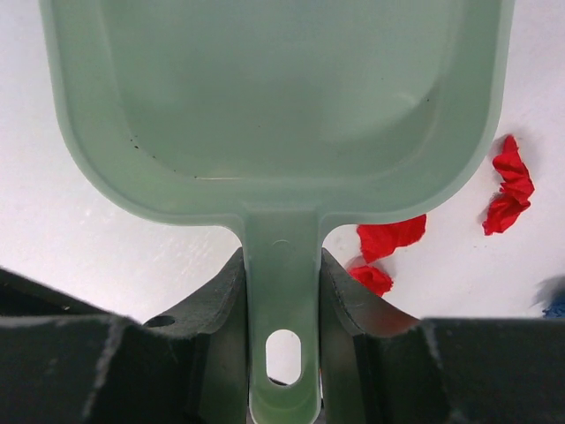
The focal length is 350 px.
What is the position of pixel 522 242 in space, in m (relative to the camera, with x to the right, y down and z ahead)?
(0.142, 0.017, 0.206)

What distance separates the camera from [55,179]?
0.564 feet

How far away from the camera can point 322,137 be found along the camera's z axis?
135mm

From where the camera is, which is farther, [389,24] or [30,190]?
[30,190]

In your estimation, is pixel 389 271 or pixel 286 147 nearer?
pixel 286 147

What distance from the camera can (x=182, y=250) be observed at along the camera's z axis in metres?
0.200

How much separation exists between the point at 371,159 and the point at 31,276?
0.692 ft

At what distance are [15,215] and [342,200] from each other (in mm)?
176

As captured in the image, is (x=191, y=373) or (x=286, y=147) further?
(x=286, y=147)

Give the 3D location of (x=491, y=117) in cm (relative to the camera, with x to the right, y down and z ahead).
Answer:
(6.4, -3.0, 10.7)

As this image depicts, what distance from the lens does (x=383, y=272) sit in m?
0.214

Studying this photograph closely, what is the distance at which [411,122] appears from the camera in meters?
0.133

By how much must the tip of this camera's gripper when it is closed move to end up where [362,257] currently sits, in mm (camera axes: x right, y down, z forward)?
(47, 9, 57)

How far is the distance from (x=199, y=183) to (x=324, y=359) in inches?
3.00

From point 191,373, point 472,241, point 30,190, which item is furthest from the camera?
point 472,241

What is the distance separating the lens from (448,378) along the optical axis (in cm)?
3.1

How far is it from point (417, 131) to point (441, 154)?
0.015 metres

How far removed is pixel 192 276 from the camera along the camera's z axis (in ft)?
0.695

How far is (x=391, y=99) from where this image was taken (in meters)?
0.132

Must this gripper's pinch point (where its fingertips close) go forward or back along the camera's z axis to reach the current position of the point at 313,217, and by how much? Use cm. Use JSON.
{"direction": "back", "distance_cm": 3.7}

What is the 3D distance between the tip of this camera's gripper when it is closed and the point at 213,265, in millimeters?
74

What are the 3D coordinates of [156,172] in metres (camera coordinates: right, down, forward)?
(-0.048, -0.015, 0.128)

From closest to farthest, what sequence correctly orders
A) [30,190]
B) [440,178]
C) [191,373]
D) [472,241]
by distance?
[191,373] → [440,178] → [30,190] → [472,241]

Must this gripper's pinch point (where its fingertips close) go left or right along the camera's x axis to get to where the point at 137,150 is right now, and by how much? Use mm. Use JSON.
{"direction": "left", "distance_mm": 54}

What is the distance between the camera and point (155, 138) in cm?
13.0

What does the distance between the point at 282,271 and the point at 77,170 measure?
12.4 centimetres
